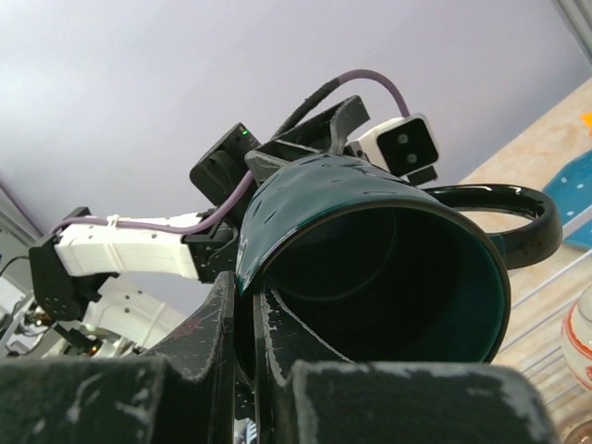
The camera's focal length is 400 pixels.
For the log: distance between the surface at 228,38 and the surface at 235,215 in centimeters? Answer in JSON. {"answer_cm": 43.9}
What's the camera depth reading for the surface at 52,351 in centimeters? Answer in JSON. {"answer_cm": 85.5}
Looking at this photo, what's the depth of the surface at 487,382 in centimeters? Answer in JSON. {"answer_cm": 3.5}
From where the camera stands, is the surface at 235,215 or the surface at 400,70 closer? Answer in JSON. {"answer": "surface at 235,215"}
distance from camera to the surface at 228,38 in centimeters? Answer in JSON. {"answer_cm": 69.2}
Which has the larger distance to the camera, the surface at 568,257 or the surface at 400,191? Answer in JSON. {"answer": "surface at 568,257"}
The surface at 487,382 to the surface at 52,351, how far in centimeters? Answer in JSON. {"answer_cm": 103.8}
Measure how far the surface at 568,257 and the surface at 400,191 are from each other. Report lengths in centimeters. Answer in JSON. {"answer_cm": 46.2}
